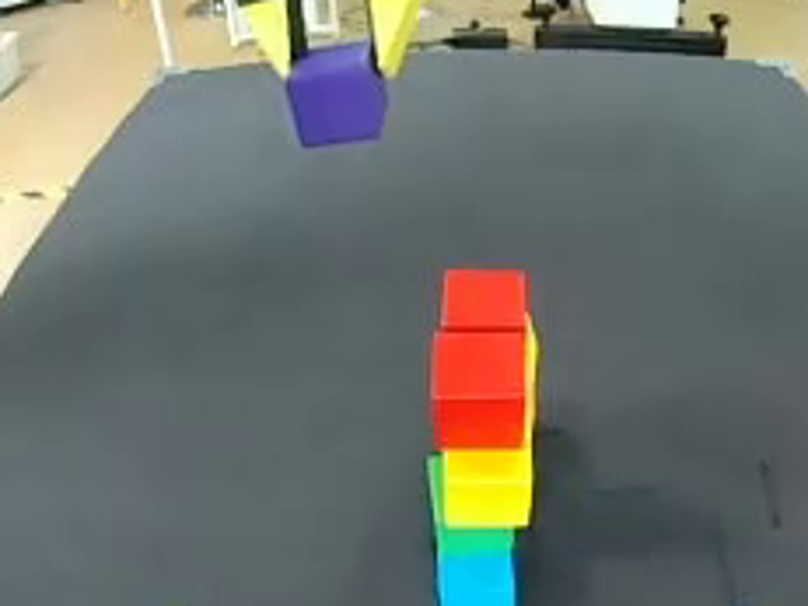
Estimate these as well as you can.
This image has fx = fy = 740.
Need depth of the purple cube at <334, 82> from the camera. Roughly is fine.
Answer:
I'd say 250 mm.
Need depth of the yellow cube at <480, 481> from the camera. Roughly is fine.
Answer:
I'd say 254 mm.
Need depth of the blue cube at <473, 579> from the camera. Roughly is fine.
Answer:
I'd say 289 mm.
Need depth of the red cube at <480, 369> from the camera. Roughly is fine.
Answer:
I'd say 242 mm.
